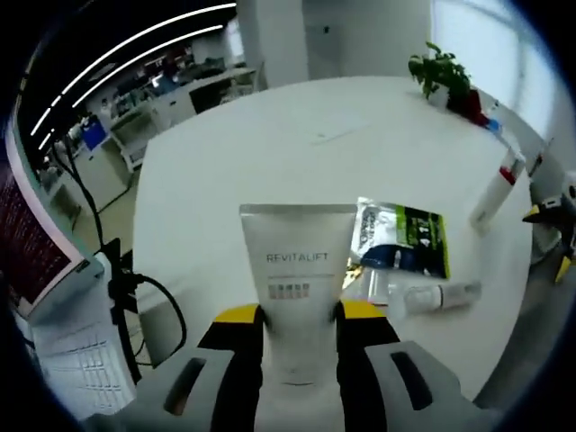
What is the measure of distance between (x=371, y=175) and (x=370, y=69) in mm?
2861

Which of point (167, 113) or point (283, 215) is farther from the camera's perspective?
point (167, 113)

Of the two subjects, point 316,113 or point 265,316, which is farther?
point 316,113

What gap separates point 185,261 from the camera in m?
0.26

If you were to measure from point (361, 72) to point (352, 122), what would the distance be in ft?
8.92

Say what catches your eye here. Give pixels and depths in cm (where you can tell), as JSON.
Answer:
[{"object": "red-collared pump bottle", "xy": [497, 186]}, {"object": "small clear bottle", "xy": [431, 293]}, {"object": "white tube", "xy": [296, 278], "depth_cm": 9.4}, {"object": "white table", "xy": [270, 153], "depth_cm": 41.0}]

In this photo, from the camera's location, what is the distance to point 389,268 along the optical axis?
22.1 centimetres

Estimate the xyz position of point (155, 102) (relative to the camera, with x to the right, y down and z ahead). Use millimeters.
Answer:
(-1761, -1454, 1659)

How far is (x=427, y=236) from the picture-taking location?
9.47 inches

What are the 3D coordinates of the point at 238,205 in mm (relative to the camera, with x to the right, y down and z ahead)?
(-91, -16, 320)

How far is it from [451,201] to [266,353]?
1.320ft

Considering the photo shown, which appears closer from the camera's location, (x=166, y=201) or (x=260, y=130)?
(x=166, y=201)

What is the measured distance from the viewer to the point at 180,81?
218.3 centimetres

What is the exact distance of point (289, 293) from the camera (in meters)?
0.10

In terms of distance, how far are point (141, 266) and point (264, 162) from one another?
0.32 m

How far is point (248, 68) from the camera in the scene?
1804 millimetres

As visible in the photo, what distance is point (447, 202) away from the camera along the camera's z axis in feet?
0.92

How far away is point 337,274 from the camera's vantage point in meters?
0.10
